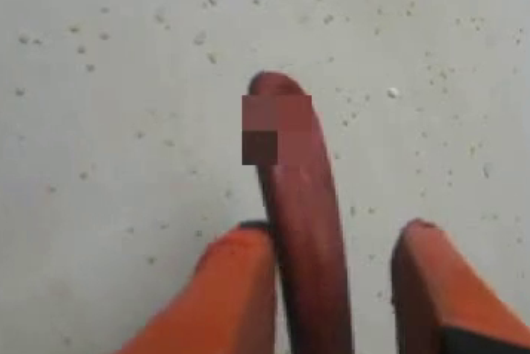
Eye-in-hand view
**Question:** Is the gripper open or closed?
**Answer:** The gripper is open, with a clear gap between its fingers.

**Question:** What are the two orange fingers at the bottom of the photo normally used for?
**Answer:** They are used for gripping and picking up objects.

**Question:** how much the gripper must go left-right, up-down and front-back for touching the spot at pixel column 313, row 307, in mm? No need to be exact. Leave out the unit. Count left and down and forward as positive.
**Answer:** [5, 7, 1]

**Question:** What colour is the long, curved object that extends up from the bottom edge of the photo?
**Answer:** Dark red

